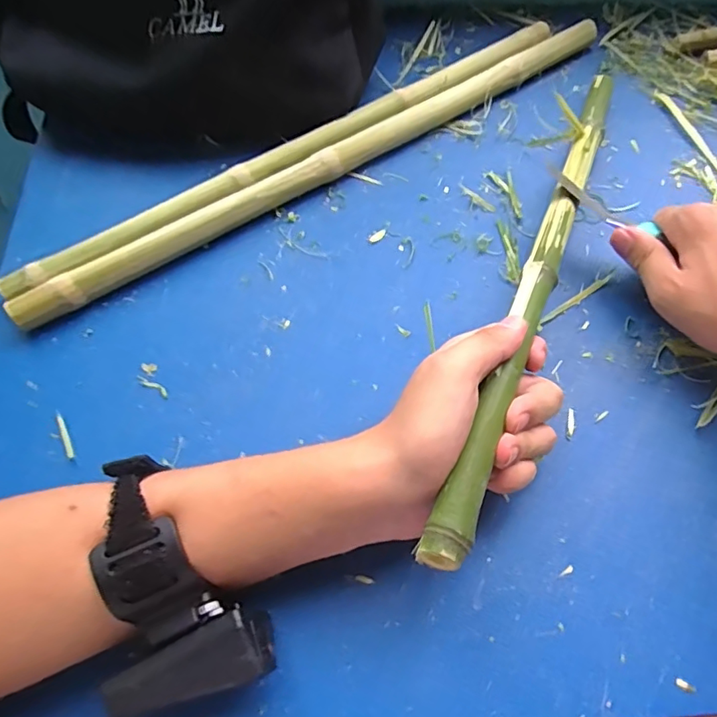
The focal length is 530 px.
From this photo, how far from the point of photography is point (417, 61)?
489mm

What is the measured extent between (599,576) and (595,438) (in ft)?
0.272

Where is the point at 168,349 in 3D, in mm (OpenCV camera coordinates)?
(-119, -3, 371)

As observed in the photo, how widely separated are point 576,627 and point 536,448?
9.9 cm

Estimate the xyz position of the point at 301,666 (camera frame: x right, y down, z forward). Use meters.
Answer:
(-0.028, 0.161, 0.272)

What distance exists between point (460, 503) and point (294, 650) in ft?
0.405

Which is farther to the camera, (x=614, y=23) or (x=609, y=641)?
(x=614, y=23)

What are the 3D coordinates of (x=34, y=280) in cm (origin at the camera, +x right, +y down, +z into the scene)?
(-20.2, -4.7, 38.4)

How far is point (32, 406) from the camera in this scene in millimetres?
354

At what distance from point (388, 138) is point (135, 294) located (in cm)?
22.1

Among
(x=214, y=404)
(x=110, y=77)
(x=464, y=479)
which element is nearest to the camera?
(x=464, y=479)

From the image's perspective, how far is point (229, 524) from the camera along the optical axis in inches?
9.64

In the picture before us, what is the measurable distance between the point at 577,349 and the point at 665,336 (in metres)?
0.063

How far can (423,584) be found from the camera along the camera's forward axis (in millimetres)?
283

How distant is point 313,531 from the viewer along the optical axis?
25.1cm

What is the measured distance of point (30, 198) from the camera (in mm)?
441

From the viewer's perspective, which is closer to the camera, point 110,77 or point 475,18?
point 110,77

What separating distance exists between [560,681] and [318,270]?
0.299 meters

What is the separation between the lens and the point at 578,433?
312 mm

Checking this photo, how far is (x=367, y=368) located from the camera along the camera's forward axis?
351mm

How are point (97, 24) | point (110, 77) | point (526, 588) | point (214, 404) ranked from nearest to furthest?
point (526, 588), point (214, 404), point (110, 77), point (97, 24)

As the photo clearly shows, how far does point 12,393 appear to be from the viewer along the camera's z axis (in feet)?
1.184

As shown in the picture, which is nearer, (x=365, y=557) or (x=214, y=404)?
(x=365, y=557)
